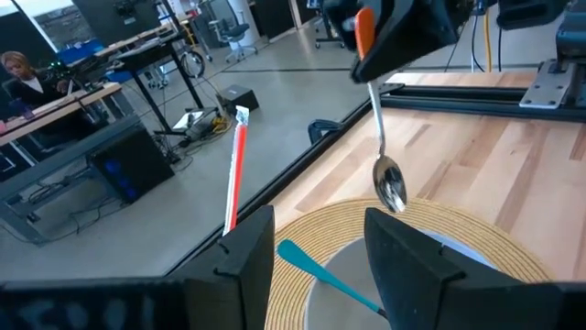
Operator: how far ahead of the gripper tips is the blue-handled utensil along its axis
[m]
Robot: about 0.158 metres
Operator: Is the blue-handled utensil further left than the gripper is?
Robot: yes
